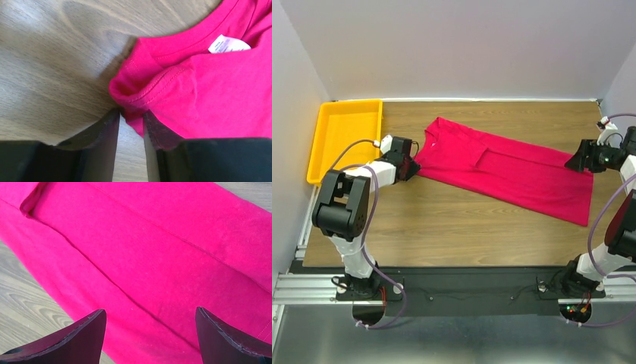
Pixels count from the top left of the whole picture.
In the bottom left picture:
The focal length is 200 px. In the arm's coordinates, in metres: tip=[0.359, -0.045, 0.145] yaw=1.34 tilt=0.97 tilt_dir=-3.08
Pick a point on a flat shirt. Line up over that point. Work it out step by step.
Flat shirt: pixel (161, 239)
Going straight down, the gripper lands at: (188, 305)
Error right in the picture ≈ -0.033 m
Error up in the picture ≈ 0.086 m
Picture right, in the arm's axes = (cos(yaw), sin(yaw)) = (cos(1.34), sin(1.34)) = (0.229, 0.973)
Picture up, in the arm's axes = (-sin(yaw), cos(yaw)) = (-0.973, 0.229)
Move = error right × picture right + error up × picture up = -0.033 × (0.229, 0.973) + 0.086 × (-0.973, 0.229) = (-0.091, -0.012) m
New position = tip + move = (0.359, -0.045) + (-0.091, -0.012) = (0.268, -0.057) m
Length of the move = √((-0.091)² + (-0.012)²) = 0.092 m
Already lined up (within 0.02 m)? 0.092 ≥ 0.02, so no
